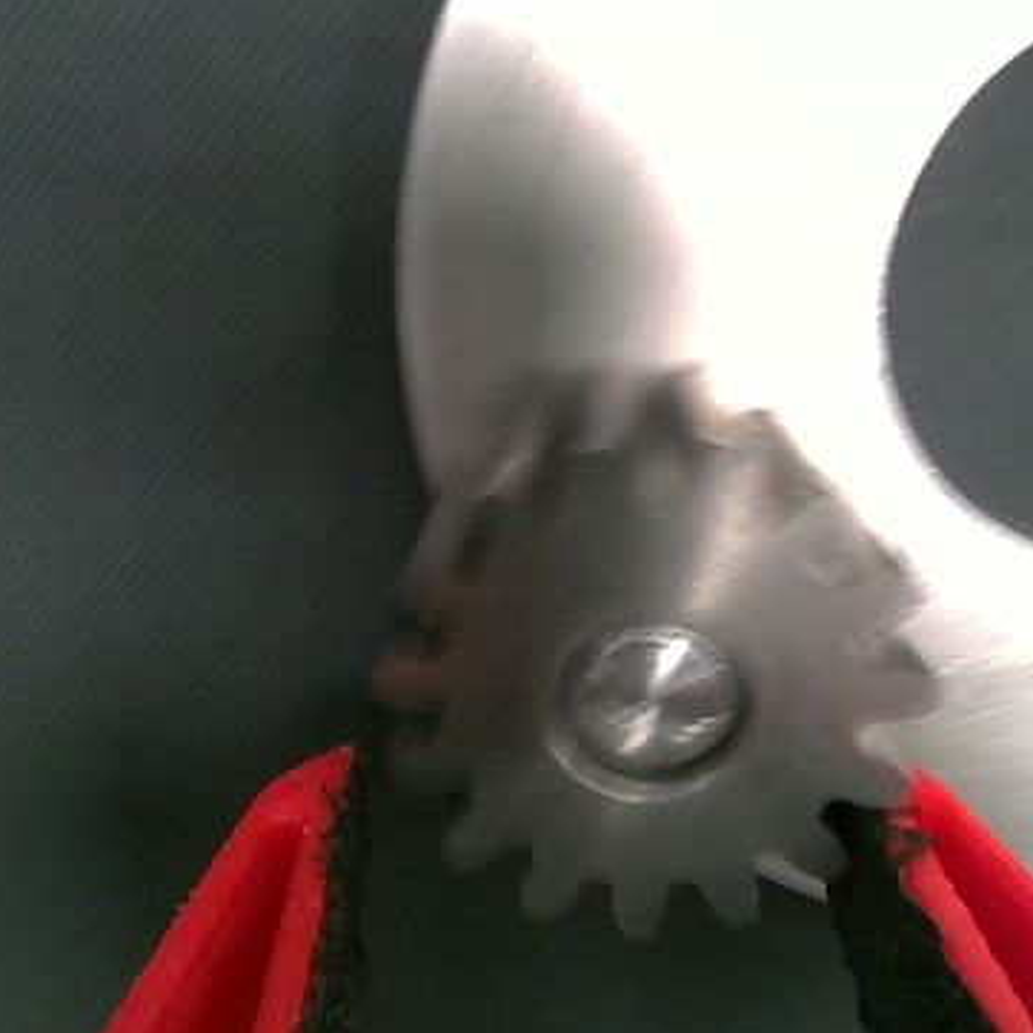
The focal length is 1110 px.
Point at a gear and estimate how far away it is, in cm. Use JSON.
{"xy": [653, 659], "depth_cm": 8.0}
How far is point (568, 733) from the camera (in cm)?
8.3
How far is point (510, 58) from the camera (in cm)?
9.9
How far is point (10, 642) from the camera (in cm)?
12.8
